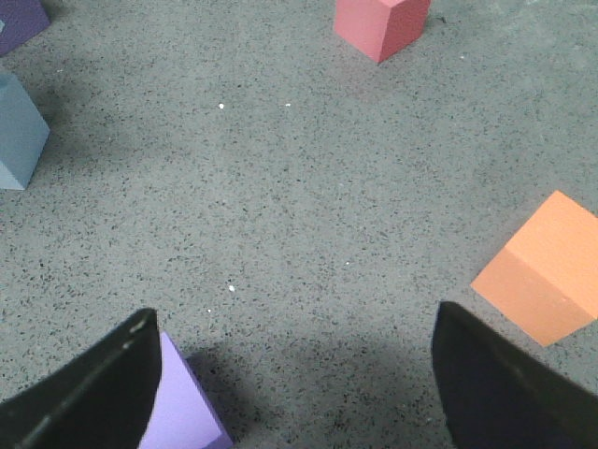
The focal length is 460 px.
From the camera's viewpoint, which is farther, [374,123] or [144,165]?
[374,123]

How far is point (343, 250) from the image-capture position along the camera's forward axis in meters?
0.335

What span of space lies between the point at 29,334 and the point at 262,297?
5.91 inches

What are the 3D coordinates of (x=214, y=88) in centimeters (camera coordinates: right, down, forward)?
(-7.3, -11.2, 41.2)

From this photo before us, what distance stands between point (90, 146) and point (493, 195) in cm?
32.5

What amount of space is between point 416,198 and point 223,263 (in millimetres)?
156

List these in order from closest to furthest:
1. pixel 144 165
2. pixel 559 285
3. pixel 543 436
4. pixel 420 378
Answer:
pixel 543 436, pixel 559 285, pixel 420 378, pixel 144 165

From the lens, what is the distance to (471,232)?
34.7 centimetres

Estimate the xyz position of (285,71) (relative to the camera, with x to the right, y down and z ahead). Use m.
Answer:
(-0.010, -0.131, 0.426)

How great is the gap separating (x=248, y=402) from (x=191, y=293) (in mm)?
81

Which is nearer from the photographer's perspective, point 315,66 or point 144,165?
point 144,165

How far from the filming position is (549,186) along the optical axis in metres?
0.371

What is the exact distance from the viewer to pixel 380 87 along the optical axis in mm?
419

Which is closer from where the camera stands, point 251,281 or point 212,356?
point 212,356

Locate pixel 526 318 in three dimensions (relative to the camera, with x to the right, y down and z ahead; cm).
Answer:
(14.8, 6.7, 29.8)

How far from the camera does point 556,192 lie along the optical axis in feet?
0.952

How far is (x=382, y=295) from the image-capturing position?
31.9cm

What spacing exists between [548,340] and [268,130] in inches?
10.05

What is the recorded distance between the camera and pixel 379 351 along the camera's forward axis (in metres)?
0.299

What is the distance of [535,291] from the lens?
0.904ft

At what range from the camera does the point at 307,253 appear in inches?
13.11

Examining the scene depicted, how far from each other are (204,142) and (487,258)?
0.780ft

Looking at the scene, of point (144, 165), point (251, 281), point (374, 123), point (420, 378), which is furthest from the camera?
point (374, 123)
